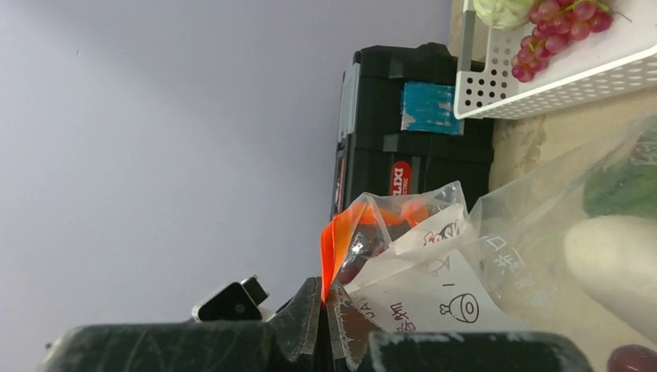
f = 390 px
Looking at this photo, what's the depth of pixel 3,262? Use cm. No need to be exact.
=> Pixel 3,262 sits about 68 cm away.
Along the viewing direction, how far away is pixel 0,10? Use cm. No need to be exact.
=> Roughly 68 cm.
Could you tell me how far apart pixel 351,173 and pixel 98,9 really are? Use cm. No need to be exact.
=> I'd say 57 cm.
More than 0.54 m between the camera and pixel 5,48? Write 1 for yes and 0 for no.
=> 1
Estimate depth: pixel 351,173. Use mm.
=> Around 539 mm.
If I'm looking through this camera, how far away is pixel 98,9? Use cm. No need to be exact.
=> Around 70 cm.
